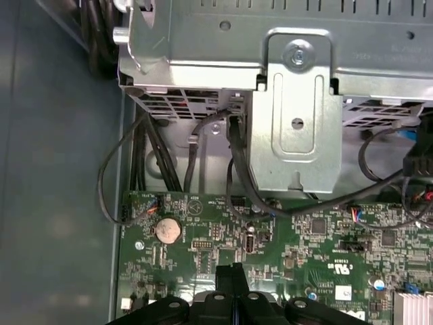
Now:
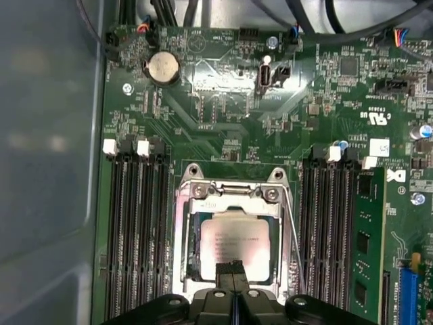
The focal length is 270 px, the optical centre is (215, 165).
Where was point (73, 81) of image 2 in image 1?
[98, 263]
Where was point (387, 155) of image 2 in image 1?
[349, 299]
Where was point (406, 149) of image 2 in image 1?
[365, 294]
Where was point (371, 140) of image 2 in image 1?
[336, 287]
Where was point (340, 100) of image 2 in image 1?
[311, 254]
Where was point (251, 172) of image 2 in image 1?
hidden
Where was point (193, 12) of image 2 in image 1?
[192, 170]
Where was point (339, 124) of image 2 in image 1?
[310, 274]
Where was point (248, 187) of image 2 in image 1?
out of view
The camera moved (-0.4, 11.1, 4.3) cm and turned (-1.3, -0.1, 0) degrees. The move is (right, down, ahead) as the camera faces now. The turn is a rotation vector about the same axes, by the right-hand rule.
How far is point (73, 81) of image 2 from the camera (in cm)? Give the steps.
In image 1: (98, 263)
Lens distortion: small
Without the rotation = (98, 263) rotated by (1.3, 0.1, 0) degrees = (99, 256)
Parallax in y = 256 - 81 = 175 px
Pixels from centre = 256 - 165 = 91 px
Depth = (focal length × move down - pixels from centre × move ahead) / parallax = (270 × 11.1 - 91 × 4.3) / 175 = (2997 - 391.3) / 175 = 2605.7 / 175 = 14.9 cm
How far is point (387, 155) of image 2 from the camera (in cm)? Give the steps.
In image 1: (349, 299)
Lens distortion: small
Without the rotation = (349, 299) rotated by (1.3, 0.1, 0) degrees = (348, 292)
Parallax in y = 292 - 155 = 137 px
Pixels from centre = 292 - 165 = 127 px
Depth = (focal length × move down - pixels from centre × move ahead) / parallax = (270 × 11.1 - 127 × 4.3) / 137 = (2997 - 546.1) / 137 = 2450.9 / 137 = 17.9 cm
